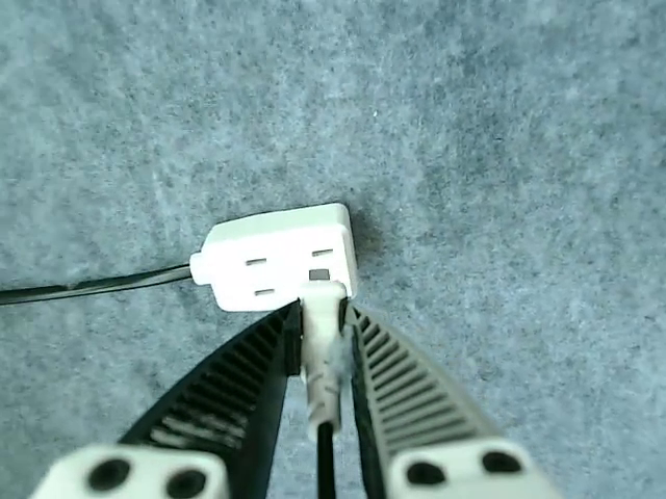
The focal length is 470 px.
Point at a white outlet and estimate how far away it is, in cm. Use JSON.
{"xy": [273, 255], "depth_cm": 15.0}
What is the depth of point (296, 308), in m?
0.126
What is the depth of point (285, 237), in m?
0.148
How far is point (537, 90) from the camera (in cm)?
14.9
